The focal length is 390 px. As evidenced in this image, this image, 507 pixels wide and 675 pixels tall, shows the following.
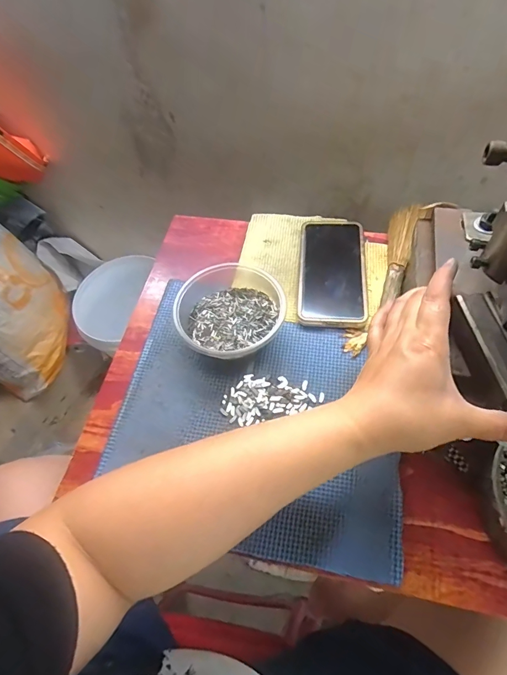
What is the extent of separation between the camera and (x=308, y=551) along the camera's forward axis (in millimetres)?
320

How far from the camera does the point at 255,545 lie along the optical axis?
322mm

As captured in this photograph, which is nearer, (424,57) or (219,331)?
(219,331)

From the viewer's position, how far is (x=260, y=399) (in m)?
0.39

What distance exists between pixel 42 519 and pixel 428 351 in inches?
10.96

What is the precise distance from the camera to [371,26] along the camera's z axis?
0.45m

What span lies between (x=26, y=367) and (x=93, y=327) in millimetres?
198

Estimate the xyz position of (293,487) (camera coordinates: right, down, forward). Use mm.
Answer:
(28, 104, 270)

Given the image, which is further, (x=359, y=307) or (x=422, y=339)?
(x=359, y=307)

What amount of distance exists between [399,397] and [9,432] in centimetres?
102.2

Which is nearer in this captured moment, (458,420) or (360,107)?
(458,420)

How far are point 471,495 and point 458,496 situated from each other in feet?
0.04

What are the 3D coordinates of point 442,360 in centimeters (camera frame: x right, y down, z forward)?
(13.0, 1.6, 26.7)

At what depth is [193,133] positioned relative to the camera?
2.268ft

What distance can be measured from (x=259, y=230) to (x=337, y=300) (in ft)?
0.52

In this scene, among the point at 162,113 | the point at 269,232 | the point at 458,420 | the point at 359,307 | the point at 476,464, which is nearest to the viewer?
the point at 458,420

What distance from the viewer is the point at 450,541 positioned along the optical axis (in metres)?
0.32

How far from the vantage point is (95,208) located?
3.308 feet

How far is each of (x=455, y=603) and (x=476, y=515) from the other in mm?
70

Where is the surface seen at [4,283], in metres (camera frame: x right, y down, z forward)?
(-0.562, -0.123, 0.877)

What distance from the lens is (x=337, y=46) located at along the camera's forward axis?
1.573ft

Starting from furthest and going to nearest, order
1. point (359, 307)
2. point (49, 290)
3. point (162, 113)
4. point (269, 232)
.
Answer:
point (49, 290), point (162, 113), point (269, 232), point (359, 307)

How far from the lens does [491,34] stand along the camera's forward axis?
0.41m
